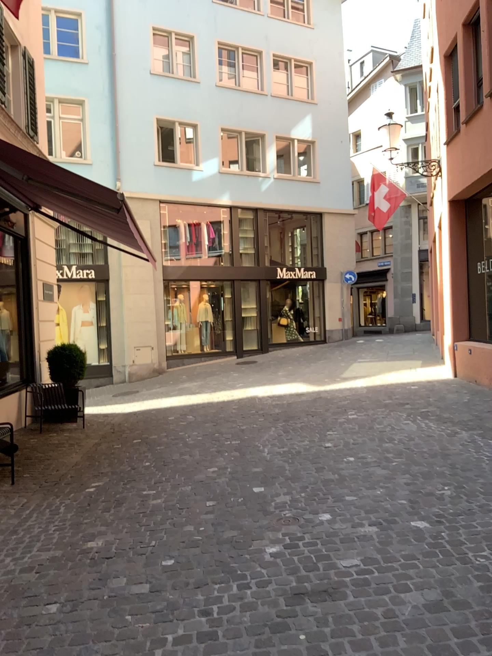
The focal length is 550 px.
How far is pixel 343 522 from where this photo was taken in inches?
136

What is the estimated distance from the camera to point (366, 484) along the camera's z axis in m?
4.16

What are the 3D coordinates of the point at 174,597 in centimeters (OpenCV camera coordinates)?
(-36, 134, 270)

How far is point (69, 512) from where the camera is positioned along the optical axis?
4188 mm

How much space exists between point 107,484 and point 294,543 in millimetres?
2243

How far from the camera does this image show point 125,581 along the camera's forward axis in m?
2.92

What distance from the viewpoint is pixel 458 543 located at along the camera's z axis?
304 centimetres

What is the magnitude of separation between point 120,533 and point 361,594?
1770 millimetres

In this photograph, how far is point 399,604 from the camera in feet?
8.03

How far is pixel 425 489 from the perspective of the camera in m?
3.94

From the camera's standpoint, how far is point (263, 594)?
2.64 meters

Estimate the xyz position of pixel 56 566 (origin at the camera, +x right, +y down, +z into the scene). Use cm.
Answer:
(-112, 141, 322)

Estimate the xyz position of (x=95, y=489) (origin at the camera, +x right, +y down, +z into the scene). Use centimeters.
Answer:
(-131, 141, 473)

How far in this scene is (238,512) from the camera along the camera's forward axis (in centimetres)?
383
